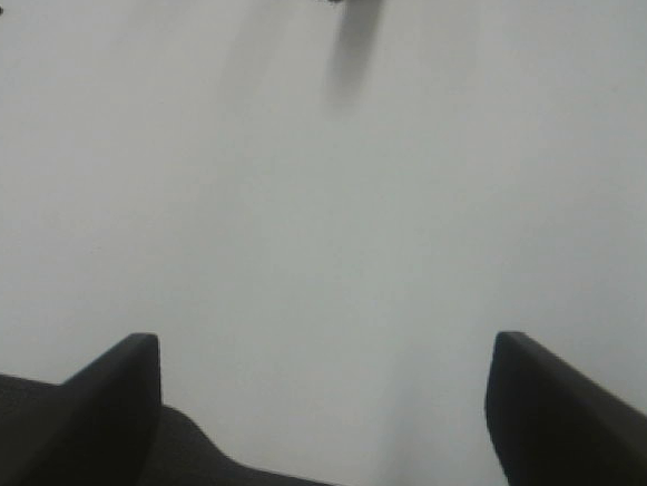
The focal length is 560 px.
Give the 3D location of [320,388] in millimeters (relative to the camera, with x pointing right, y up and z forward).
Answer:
(-2, -89, 346)

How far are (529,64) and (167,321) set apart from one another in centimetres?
33.4

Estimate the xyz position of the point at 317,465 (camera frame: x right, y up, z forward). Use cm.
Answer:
(-0.3, -12.9, 33.0)

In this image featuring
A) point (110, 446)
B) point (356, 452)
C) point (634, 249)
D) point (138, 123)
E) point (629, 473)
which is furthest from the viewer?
point (138, 123)

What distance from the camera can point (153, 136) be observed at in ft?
1.366

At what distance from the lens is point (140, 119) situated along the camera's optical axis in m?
0.422

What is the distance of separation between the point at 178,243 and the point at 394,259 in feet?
0.486

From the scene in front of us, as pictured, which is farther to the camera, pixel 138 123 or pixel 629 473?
pixel 138 123

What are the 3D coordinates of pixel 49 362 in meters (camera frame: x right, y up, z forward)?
(-0.172, -0.075, 0.355)

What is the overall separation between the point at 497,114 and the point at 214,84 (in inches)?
8.62

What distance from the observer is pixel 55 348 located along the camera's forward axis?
358 mm

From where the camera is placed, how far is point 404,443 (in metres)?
0.333

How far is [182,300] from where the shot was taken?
368mm

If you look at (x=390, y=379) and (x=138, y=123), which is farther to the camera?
(x=138, y=123)

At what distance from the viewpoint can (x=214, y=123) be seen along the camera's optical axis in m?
0.420

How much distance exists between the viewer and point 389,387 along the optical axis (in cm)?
34.5

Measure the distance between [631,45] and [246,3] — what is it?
1.031ft

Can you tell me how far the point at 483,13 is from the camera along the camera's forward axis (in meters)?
0.459

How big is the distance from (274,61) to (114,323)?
0.763 ft

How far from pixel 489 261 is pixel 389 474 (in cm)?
14.9

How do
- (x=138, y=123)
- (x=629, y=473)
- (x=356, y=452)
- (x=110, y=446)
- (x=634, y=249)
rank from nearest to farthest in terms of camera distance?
(x=629, y=473) → (x=110, y=446) → (x=356, y=452) → (x=634, y=249) → (x=138, y=123)

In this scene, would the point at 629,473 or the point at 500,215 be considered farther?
the point at 500,215

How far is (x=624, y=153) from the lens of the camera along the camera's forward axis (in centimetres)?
40.6
